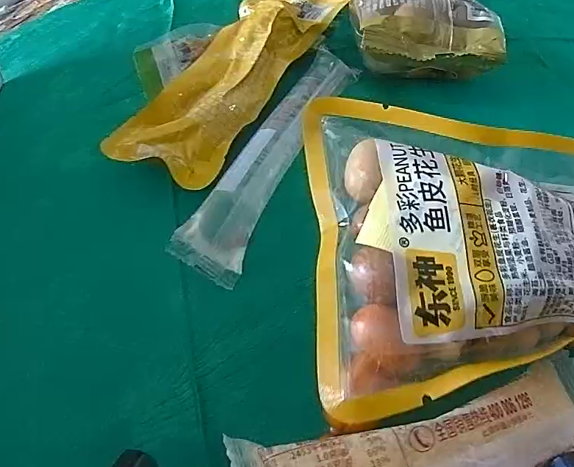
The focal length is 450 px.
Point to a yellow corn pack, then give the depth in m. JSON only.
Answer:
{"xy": [219, 91], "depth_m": 0.204}

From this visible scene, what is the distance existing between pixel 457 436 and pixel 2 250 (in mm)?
210

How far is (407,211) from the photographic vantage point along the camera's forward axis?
0.118 meters

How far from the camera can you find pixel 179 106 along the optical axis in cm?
20.2

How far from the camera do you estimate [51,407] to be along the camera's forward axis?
0.134m

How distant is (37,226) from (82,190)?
0.028m

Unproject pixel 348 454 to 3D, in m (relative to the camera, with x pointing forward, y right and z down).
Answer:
(0.096, 0.014, 0.051)

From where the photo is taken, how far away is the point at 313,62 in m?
0.220

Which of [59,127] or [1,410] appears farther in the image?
[59,127]

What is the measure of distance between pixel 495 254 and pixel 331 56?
15.4 centimetres

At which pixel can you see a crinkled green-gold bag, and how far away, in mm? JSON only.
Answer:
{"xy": [425, 18], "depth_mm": 196}

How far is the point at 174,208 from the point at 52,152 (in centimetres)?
11.2

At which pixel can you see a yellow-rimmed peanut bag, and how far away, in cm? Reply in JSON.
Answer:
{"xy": [491, 260], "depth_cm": 10.9}

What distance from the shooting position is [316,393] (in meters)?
0.126

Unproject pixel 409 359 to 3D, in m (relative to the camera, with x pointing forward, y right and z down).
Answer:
(0.105, 0.030, 0.030)

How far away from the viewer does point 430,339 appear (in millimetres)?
104

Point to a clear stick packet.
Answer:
(263,165)

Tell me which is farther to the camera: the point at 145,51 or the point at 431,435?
the point at 145,51

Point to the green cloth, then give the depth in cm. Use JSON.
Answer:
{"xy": [50, 334], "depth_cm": 15.4}

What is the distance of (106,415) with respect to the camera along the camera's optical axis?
12.9cm

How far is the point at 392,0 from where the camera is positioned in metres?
0.201

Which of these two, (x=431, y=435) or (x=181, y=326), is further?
(x=181, y=326)
